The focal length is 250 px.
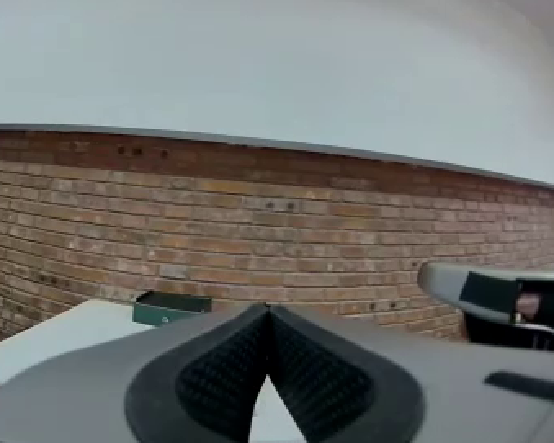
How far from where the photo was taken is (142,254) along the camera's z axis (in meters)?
0.921

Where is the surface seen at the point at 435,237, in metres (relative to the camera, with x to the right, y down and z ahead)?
(0.787, 0.099, 1.134)

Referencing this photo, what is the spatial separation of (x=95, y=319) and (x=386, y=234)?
119.9 centimetres

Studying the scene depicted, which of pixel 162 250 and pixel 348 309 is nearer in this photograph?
pixel 162 250

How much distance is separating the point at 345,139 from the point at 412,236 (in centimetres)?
57.7

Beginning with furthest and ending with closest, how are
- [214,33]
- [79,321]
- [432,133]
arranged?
1. [432,133]
2. [214,33]
3. [79,321]

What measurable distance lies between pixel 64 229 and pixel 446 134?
1.785m

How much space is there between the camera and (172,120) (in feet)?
2.667

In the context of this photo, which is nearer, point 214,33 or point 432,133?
point 214,33

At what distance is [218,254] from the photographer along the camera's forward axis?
0.967 m

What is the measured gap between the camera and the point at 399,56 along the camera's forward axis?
38.60 inches

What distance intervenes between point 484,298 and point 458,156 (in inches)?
47.73

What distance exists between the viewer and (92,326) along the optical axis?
0.667 meters

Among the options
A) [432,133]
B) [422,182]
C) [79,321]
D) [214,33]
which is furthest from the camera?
[422,182]

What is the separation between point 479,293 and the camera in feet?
0.402

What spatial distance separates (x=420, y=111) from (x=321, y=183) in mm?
586

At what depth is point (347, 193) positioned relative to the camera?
1.060m

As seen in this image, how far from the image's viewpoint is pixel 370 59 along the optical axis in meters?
0.951

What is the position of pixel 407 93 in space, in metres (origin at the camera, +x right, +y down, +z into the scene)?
(0.614, -0.571, 0.976)

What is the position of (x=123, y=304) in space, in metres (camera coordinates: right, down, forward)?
(-0.614, 0.355, 0.898)

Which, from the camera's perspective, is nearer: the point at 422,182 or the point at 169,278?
the point at 169,278

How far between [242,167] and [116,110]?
0.555 meters

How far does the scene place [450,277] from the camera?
0.462 feet
